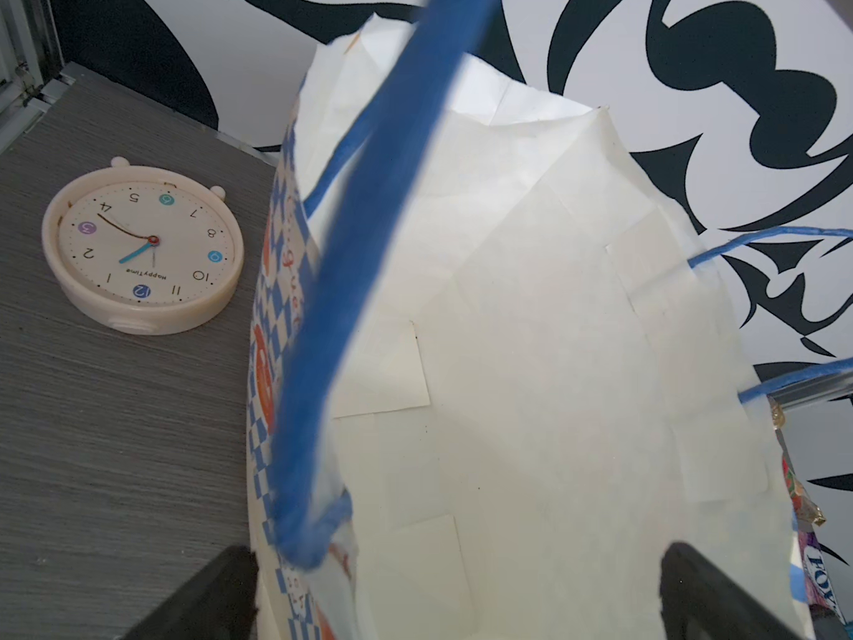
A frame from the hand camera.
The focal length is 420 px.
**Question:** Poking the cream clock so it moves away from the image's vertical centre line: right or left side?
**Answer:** Right

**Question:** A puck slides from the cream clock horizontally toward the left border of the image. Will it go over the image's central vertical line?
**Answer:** No

